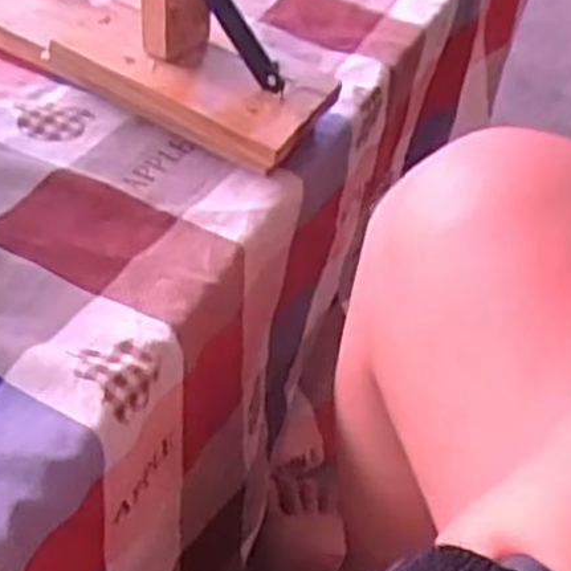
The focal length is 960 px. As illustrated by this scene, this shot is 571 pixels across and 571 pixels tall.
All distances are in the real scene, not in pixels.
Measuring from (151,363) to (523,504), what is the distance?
0.707 ft

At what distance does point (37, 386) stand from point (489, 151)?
0.732ft

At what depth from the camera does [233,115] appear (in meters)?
0.55

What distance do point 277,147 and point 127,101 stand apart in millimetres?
106

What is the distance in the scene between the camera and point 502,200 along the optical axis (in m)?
0.39

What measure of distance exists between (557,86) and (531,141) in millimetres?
1129

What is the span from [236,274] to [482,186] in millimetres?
156

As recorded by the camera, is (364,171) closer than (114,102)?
No

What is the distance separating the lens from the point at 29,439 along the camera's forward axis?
40.3 cm

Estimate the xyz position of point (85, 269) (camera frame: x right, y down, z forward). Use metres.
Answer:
(-0.102, -0.008, 0.489)

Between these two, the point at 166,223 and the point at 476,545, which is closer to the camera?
the point at 476,545

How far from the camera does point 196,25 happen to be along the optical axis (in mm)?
570

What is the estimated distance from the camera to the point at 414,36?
28.53 inches

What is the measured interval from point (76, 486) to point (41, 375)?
0.06 meters

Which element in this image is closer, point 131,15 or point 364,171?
point 131,15

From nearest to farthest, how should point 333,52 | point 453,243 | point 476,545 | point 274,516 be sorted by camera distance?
1. point 476,545
2. point 453,243
3. point 333,52
4. point 274,516

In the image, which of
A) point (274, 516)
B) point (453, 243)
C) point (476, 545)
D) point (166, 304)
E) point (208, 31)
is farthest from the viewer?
point (274, 516)

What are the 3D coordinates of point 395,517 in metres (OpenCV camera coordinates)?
(0.056, 0.119, 0.490)

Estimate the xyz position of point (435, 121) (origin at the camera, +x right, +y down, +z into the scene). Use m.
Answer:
(0.141, -0.154, 0.919)

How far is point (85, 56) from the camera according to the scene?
576mm

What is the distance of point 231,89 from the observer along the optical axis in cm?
56.5

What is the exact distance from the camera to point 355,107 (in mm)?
636

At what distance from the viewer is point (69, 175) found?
53.9cm
